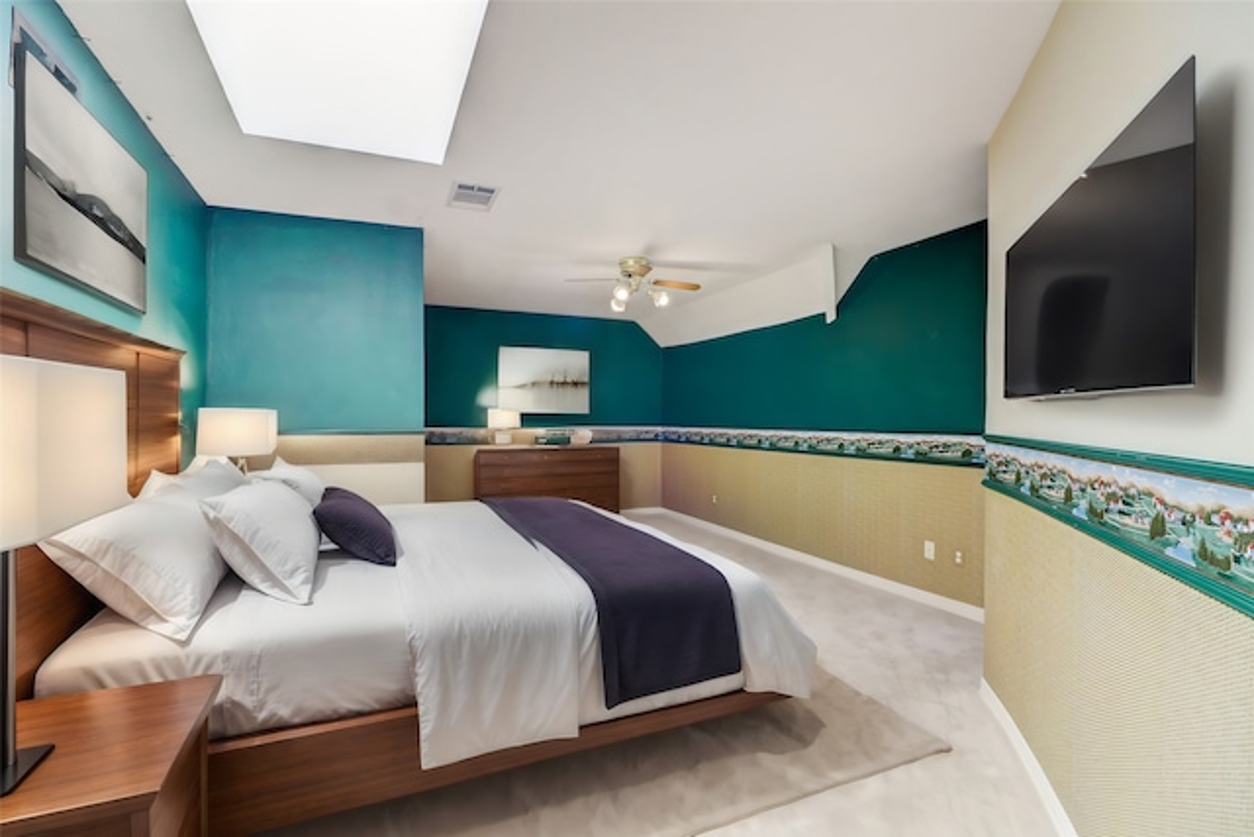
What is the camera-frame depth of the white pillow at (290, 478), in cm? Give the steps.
Edge pixels: (251, 472), (319, 502)
True size across the view ≈ 37.7 cm
Apparent size = √((319 − 251)² + (502 − 472)²) = 74 px
Focal length ≈ 530 px
Distance from the camera = focal length × true size / apparent size = 530 × 37.7 / 74 = 270.0 cm
